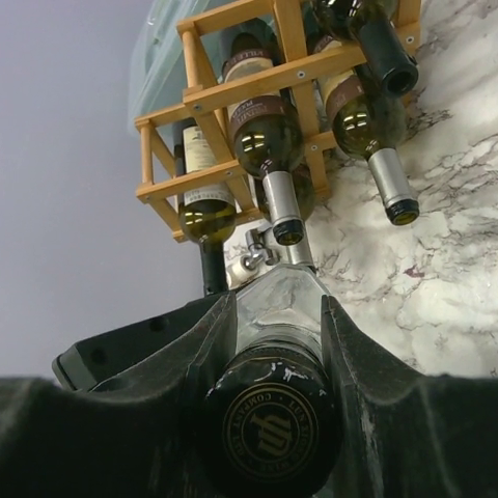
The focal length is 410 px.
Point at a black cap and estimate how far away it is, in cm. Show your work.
Position in the image: (403, 213)
Edge pixels: (388, 217), (418, 207)
Apparent size = √((418 − 388)² + (217 − 207)²) = 32 px
True size ≈ 2.7 cm
Depth = focal length × true size ÷ apparent size = 410 × 2.7 ÷ 32 = 34.6 cm
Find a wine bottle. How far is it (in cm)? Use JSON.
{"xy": [206, 208], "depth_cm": 50.3}
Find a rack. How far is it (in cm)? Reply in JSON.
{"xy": [206, 99], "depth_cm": 38.8}
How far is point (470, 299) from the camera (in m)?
0.385
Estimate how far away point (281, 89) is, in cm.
41.5
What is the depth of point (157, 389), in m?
0.070
